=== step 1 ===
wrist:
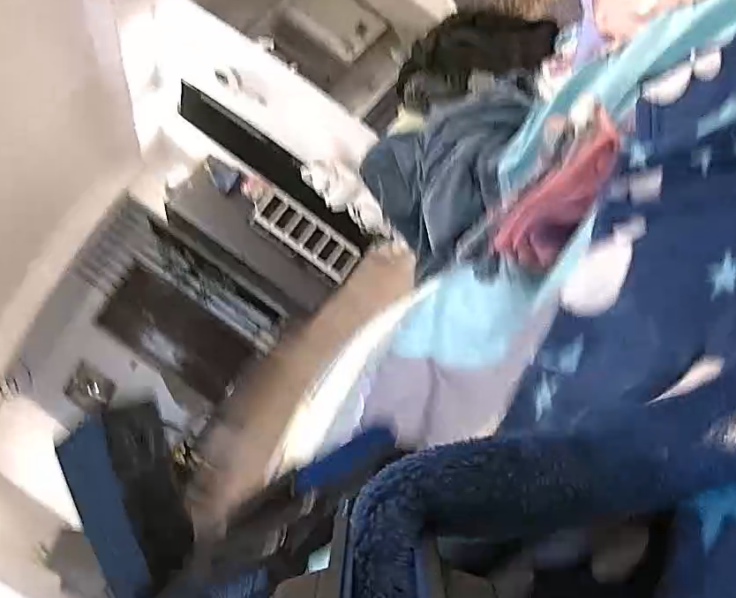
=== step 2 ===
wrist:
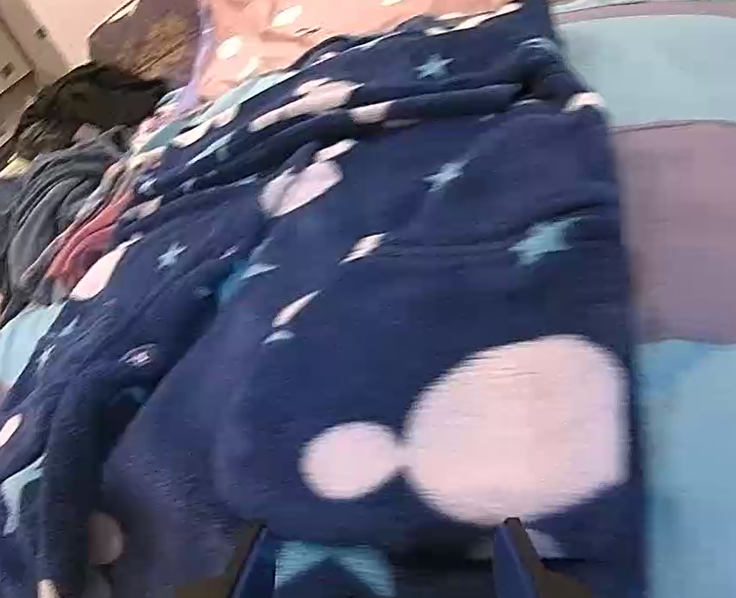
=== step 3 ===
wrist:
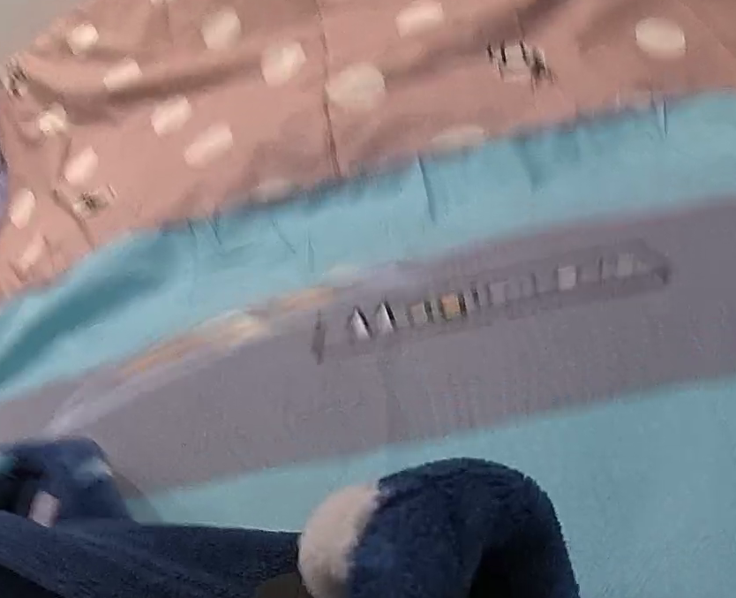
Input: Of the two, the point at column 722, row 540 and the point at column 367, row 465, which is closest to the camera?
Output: The point at column 722, row 540, it seems.
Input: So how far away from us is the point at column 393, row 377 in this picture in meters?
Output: That's 0.226 m.
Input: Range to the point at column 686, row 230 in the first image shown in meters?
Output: Around 0.274 m.
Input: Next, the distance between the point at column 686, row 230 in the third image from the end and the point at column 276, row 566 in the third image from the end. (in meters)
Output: They're about 0.275 m apart.
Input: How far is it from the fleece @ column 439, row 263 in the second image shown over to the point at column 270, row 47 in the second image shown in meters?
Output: Around 1.120 m.
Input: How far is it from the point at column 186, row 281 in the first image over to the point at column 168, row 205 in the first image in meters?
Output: Estimated: 0.696 m.
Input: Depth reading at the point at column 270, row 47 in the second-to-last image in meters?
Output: It's roughly 1.146 m from the lens.
